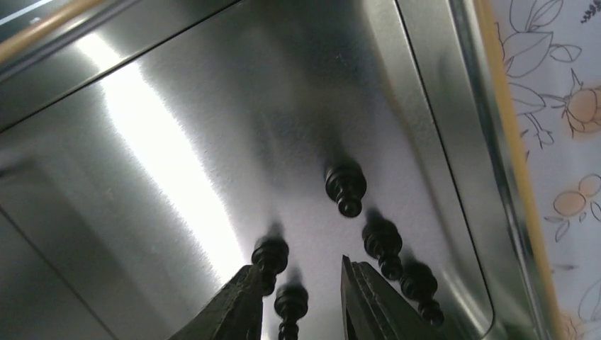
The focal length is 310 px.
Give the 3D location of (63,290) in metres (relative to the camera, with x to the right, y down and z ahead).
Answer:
(-0.117, 0.058, 0.148)

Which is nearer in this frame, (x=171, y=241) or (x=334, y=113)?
(x=334, y=113)

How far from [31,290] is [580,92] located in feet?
0.83

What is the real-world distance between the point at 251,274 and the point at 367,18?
9.0 centimetres

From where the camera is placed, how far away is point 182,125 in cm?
11.7

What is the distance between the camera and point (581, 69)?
0.353 ft

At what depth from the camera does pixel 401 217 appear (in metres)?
0.13

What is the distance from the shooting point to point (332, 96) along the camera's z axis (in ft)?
0.36

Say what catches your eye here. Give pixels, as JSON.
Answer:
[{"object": "tan-rimmed tray", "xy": [512, 142]}]

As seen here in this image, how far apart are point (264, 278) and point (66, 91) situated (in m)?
0.10

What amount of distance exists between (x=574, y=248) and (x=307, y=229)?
11.8 cm

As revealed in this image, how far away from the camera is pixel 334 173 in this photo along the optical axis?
12.0cm

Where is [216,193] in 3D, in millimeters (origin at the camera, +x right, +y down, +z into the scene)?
(-35, 9, 126)

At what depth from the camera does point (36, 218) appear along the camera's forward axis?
5.27 inches

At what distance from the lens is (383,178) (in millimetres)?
121

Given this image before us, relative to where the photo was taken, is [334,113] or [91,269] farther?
[91,269]

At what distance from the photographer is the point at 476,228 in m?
0.13
